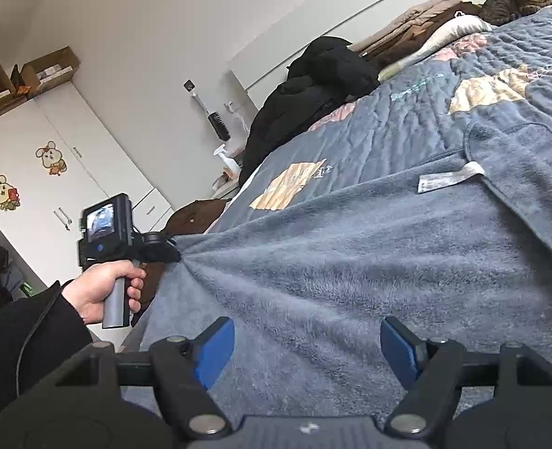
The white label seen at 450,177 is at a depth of 0.377 m.
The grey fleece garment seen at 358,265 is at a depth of 0.363 m.
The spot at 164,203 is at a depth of 2.505 m.
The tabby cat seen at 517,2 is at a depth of 0.850 m.
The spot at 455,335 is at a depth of 0.214 m.
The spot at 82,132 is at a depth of 2.130 m.
